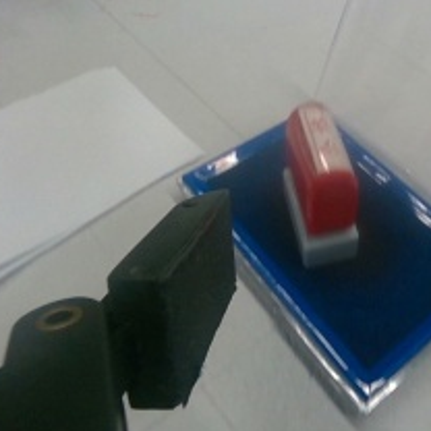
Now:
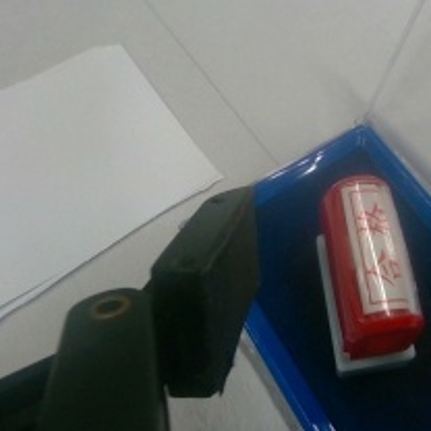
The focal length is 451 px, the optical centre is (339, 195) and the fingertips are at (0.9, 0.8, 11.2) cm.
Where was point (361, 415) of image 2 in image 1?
[326, 296]
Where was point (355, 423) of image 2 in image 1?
[324, 304]
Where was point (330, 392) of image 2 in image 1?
[301, 283]
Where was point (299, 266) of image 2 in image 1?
[271, 194]
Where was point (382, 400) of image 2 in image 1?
[340, 285]
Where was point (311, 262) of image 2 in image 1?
[280, 191]
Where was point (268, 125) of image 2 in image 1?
[237, 117]
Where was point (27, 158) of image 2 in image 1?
[42, 149]
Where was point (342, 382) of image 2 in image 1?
[311, 275]
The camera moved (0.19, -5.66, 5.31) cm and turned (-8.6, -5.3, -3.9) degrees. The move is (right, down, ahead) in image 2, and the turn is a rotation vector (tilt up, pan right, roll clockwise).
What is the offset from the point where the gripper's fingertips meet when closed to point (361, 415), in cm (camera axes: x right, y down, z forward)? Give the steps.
In image 1: (326, 296)
Lens distortion: small
Corrected for the turn = (326, 296) rotated by (8.6, 5.3, 3.9) degrees = (363, 227)
Parallax in y = 227 - 415 = -188 px
Pixels from centre = 227 - 195 = 32 px
Depth = (focal length × move down - pixels from centre × move ahead) / parallax = (451 × (-5.66) - 32 × 5.31) / (-188) = (-2552.66 - 169.92) / (-188) = -2722.58 / (-188) = 14.5 cm
Right of the camera = (x - centre x) × depth / focal length = (361 - 339) × 14.5 / 451 = 0.7 cm
Down from the camera = (y - centre y) × depth / focal length = (415 - 195) × 14.5 / 451 = 7.1 cm
From the fingertips = (right, down, depth) - fingertips = (0.7, 7.1, 14.5) - (0.9, 0.8, 11.2) = (-0.2, 6.3, 3.3) cm
Would closing now pinch that exact spot? no
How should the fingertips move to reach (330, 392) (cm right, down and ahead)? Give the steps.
In image 1: (301, 283)
Lens distortion: small
Corrected for the turn = (301, 283) rotated by (8.6, 5.3, 3.9) degrees = (340, 213)
Parallax in y = 213 - 392 = -179 px
Pixels from centre = 213 - 195 = 18 px
Depth = (focal length × move down - pixels from centre × move ahead) / parallax = (451 × (-5.66) - 18 × 5.31) / (-179) = (-2552.66 - 95.58) / (-179) = -2648.24 / (-179) = 14.8 cm
Right of the camera = (x - centre x) × depth / focal length = (330 - 339) × 14.8 / 451 = -0.3 cm
Down from the camera = (y - centre y) × depth / focal length = (392 - 195) × 14.8 / 451 = 6.5 cm
From the fingertips = (right, down, depth) - fingertips = (-0.3, 6.5, 14.8) - (0.9, 0.8, 11.2) = (-1.2, 5.7, 3.6) cm
Would closing now pinch that exact spot? no
